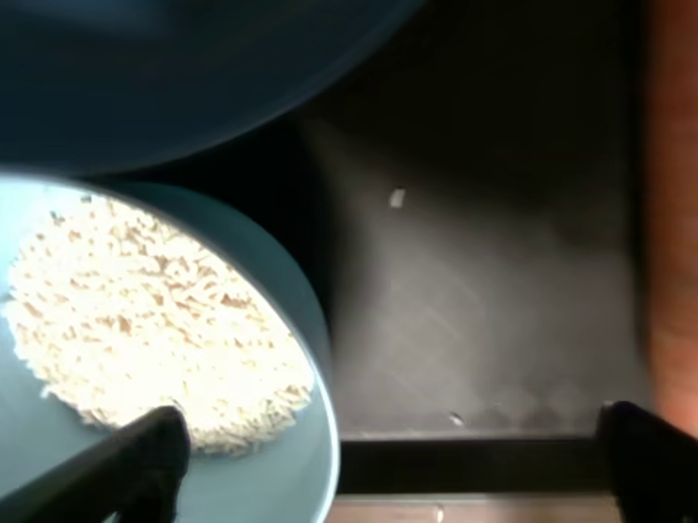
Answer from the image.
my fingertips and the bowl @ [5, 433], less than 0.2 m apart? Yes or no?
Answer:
yes
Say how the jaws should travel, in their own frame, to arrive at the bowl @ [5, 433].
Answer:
left by 0.117 m, down by 0.036 m, forward by 0.033 m
